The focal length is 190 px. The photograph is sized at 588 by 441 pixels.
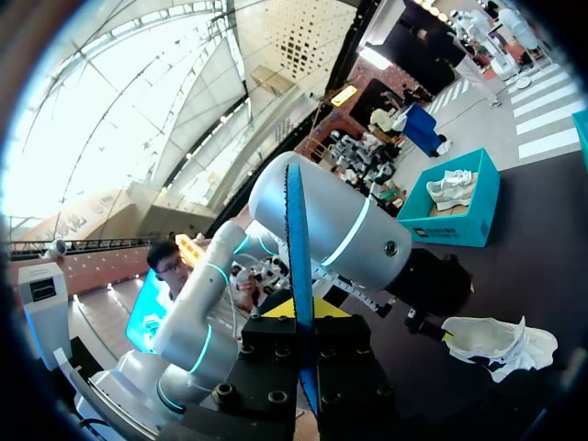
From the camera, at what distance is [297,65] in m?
4.873

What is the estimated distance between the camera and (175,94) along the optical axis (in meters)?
3.032

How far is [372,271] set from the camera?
194mm

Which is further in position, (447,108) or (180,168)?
(180,168)

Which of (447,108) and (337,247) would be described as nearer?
(337,247)

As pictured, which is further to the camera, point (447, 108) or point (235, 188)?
point (235, 188)

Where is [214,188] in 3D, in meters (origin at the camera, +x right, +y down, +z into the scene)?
(-3.556, -1.431, 6.760)

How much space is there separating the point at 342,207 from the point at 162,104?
5.204 meters

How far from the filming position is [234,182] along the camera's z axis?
701.3 cm

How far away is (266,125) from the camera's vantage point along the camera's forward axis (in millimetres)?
6094

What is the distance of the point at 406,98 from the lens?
4784 mm

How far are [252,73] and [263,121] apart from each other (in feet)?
6.268

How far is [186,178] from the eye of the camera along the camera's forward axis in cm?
536.4

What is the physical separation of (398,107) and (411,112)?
234.9cm

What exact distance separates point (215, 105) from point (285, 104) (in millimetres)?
2480

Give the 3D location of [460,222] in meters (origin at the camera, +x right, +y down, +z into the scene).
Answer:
(0.413, -0.009, 0.400)

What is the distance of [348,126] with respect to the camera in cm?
643.6
